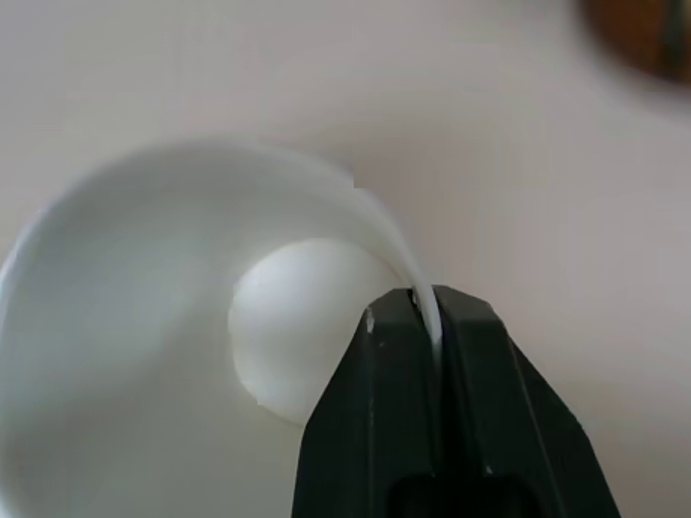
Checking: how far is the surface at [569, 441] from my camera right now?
63 mm.

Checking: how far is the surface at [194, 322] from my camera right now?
133 mm.

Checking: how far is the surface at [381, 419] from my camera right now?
63 mm.

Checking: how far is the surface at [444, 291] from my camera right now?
85 mm.

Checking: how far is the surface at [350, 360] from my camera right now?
73 mm.

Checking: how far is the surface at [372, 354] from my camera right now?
72 mm.

